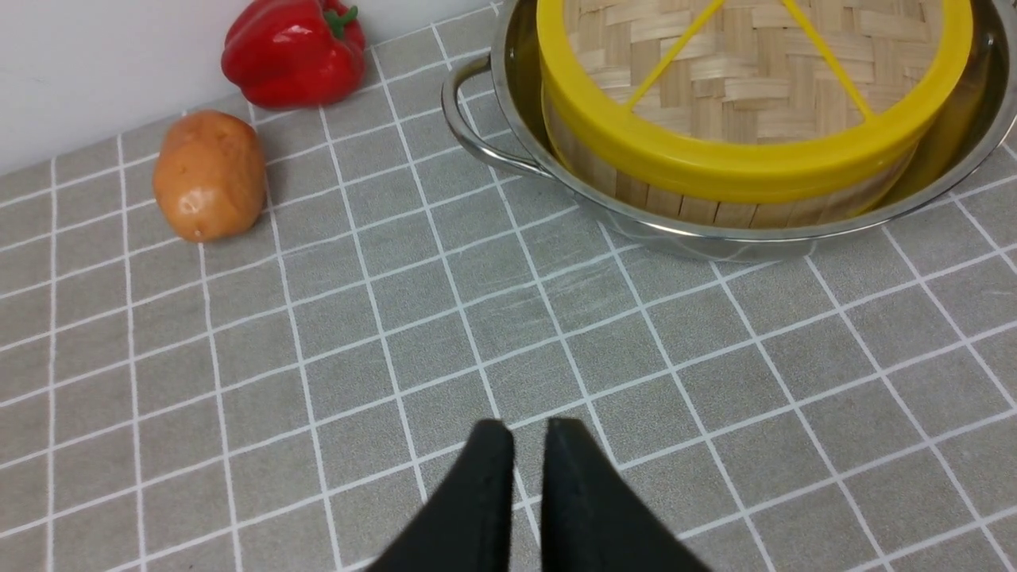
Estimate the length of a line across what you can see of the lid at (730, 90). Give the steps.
Actual span ≈ 19.1 cm
Endpoints: (551, 90), (951, 90)
Span in the image = 951 - 551 = 400 px
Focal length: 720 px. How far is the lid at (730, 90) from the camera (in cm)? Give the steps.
Distance = focal length · actual span / span in the image = 720 · 19.1 / 400 = 34.4 cm
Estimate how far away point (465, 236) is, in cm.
43.3
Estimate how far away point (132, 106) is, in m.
0.510
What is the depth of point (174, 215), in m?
0.415
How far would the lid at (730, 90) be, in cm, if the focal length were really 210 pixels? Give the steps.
Distance = focal length · actual span / span in the image = 210 · 19.1 / 400 = 10.0 cm
